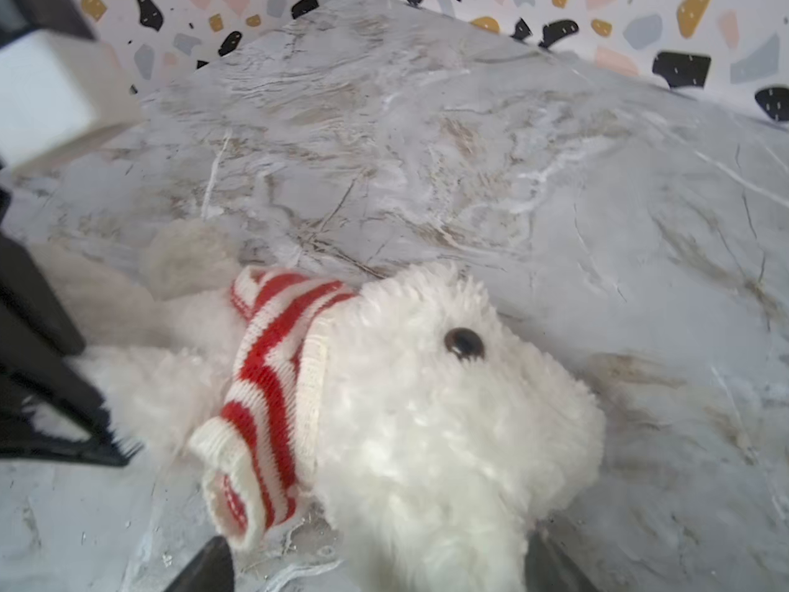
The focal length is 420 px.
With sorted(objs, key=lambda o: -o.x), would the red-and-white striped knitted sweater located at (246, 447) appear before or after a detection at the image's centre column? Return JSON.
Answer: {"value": "after"}
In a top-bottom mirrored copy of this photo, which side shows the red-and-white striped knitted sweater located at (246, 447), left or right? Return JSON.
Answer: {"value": "left"}
